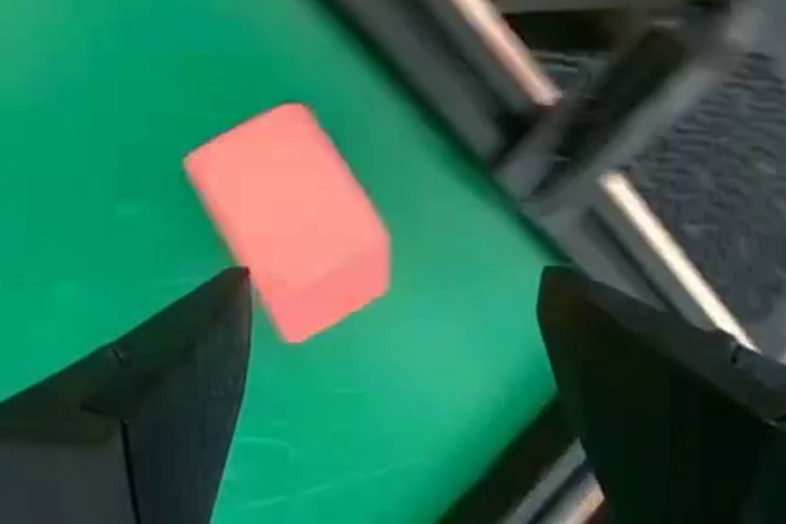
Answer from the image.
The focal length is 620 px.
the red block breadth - 3 cm
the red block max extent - 5 cm
